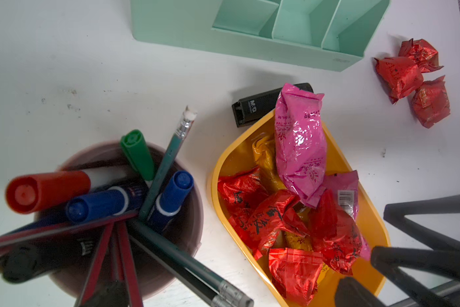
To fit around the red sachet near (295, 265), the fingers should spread 5 centimetres.
